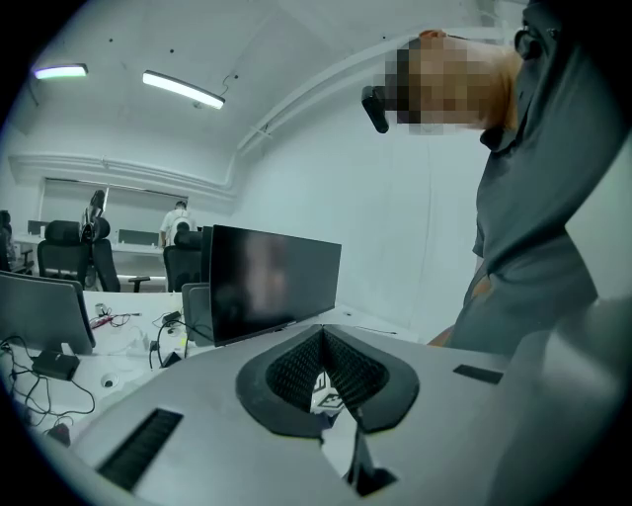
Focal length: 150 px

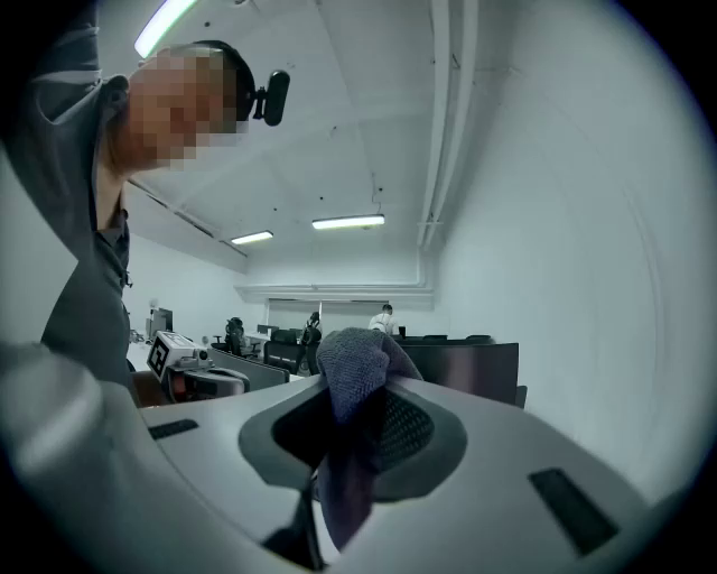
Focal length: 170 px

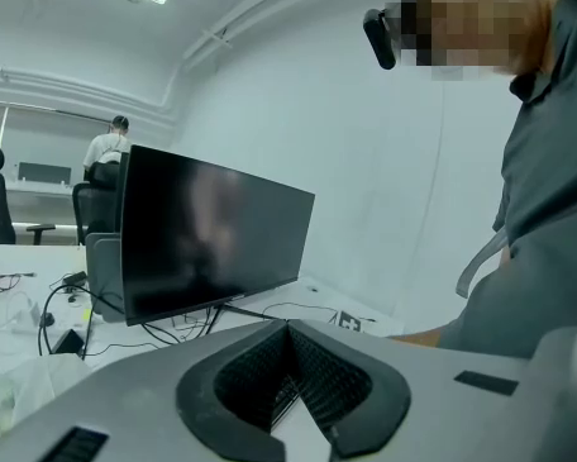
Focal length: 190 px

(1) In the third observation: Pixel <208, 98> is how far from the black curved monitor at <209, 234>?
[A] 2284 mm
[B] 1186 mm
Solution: A
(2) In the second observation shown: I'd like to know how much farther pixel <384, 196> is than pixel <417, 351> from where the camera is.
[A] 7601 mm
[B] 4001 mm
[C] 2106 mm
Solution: C
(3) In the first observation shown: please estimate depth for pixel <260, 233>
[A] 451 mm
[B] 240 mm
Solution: A
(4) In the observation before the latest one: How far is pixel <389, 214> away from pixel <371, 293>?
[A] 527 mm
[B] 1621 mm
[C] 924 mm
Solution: B
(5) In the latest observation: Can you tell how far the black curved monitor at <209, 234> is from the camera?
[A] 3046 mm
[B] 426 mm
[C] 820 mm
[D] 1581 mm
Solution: B
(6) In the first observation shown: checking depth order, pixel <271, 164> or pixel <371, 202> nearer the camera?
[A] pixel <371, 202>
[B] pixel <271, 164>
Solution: A
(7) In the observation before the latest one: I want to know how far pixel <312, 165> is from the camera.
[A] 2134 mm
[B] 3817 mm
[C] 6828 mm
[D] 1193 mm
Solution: A
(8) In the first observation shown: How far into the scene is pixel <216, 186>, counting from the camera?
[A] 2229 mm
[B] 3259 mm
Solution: A
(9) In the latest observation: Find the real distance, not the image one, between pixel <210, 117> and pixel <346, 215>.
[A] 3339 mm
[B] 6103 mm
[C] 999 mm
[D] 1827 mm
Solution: D
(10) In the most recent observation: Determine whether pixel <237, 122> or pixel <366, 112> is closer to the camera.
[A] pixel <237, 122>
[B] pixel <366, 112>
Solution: B
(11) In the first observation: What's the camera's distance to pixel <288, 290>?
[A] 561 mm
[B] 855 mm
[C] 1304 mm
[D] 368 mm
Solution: A
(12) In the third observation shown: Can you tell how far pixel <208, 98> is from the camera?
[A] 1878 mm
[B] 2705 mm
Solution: A
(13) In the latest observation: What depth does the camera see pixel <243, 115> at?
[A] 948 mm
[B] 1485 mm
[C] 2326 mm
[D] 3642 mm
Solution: B
